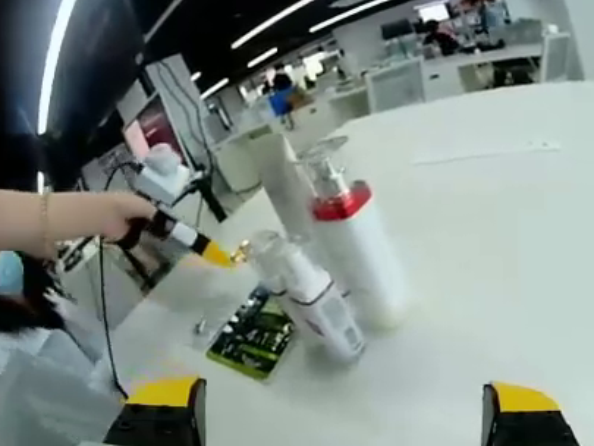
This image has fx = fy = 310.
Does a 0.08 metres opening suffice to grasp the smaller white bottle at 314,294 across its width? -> yes
